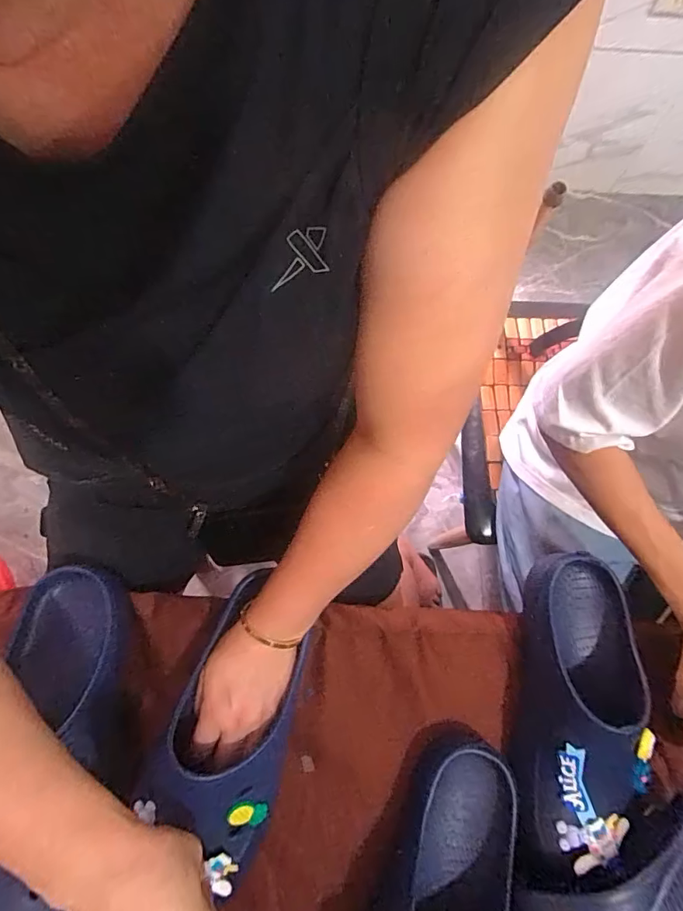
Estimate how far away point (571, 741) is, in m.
0.370
